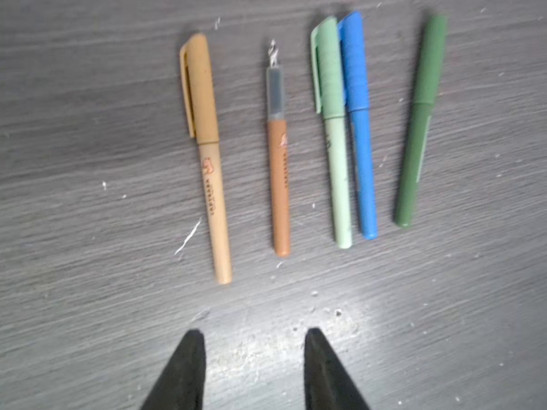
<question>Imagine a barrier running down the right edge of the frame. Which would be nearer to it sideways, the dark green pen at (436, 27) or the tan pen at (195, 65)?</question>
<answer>The dark green pen</answer>
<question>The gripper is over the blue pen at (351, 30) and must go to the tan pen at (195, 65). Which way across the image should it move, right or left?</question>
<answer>Left</answer>
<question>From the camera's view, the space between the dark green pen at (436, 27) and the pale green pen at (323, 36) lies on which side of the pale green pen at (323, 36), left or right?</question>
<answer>Right</answer>
